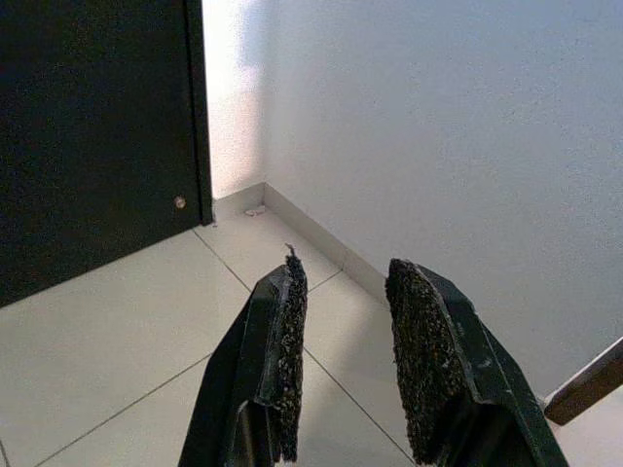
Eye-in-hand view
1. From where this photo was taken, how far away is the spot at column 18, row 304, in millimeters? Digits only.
926
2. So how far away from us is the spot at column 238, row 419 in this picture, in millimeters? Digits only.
64
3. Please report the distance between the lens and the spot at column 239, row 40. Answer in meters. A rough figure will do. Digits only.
0.96
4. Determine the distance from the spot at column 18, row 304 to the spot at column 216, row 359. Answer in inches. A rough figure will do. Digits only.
43
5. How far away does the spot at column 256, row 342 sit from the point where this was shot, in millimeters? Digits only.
75
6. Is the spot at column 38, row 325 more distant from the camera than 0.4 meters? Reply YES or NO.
YES
